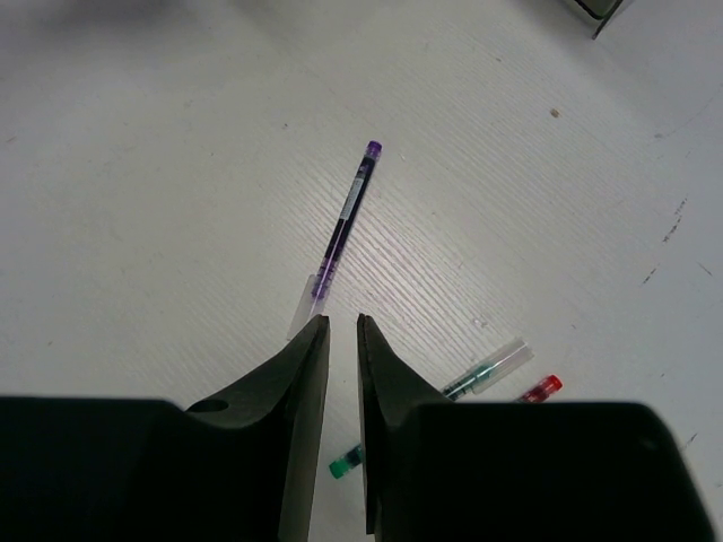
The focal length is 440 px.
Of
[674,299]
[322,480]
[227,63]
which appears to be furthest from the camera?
[227,63]

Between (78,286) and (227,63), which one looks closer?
(78,286)

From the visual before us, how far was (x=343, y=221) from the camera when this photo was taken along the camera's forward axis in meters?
0.285

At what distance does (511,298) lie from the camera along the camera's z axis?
0.283m

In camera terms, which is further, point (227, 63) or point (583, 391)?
point (227, 63)

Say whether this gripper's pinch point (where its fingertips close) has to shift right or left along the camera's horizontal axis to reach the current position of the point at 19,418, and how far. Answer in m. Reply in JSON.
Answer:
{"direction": "left", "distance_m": 0.020}

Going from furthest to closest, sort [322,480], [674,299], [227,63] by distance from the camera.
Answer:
[227,63] → [674,299] → [322,480]

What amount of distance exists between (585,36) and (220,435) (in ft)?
1.238

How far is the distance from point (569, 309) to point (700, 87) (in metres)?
0.192

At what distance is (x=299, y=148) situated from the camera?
30.1 cm

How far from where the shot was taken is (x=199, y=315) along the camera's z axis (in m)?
0.280

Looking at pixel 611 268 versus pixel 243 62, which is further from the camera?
pixel 243 62

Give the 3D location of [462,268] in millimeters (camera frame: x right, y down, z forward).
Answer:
(65, -6, 287)

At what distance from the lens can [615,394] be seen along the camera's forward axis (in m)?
0.273

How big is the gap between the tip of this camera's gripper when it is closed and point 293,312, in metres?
0.137

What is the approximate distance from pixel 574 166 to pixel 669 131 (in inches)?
2.94

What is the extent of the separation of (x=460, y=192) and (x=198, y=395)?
0.213 meters

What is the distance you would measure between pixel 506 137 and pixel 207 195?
0.680ft

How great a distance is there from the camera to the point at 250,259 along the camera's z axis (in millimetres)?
287

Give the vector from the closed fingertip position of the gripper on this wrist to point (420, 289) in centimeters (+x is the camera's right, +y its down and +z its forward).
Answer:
(4.4, -0.9, 13.5)

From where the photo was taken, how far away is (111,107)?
305mm

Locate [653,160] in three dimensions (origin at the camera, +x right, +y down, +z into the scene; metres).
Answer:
(0.201, -0.080, 0.301)

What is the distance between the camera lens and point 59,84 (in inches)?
12.13

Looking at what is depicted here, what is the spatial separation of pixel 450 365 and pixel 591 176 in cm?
16.1

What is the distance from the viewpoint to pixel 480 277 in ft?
0.938

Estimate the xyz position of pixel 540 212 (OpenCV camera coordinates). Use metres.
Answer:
(0.119, -0.043, 0.294)

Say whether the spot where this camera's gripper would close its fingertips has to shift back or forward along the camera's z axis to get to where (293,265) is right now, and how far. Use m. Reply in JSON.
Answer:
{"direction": "forward", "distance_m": 0.137}
